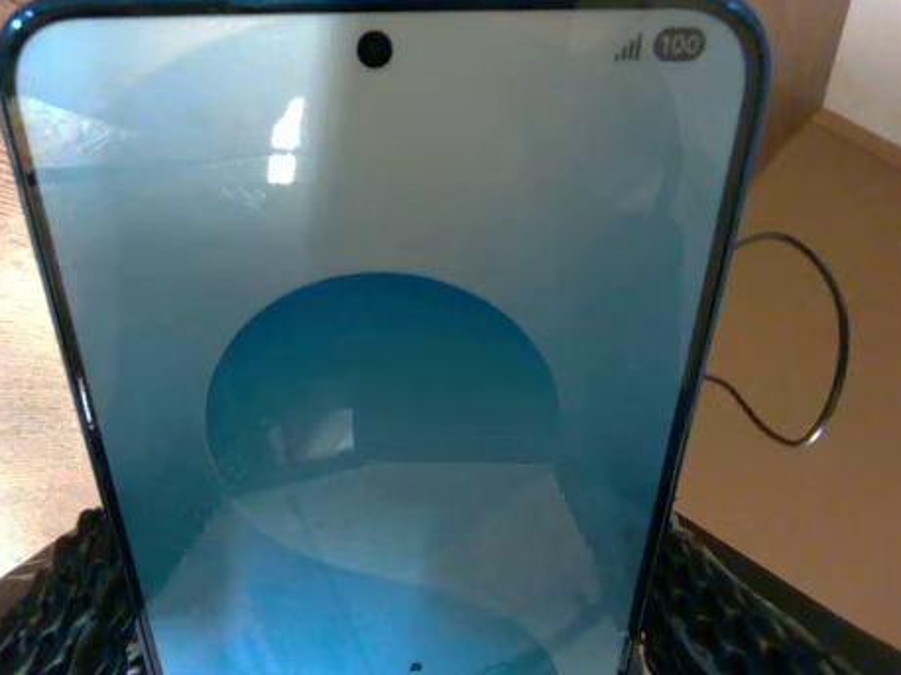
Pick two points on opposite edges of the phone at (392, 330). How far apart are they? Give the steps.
Actual size ~ 7.9 cm
Endpoints: (58, 330), (709, 330)
Size in pixels = 709 - 58 = 651 px
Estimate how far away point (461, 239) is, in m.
0.072
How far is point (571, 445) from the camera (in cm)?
8.3
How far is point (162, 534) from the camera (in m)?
0.091
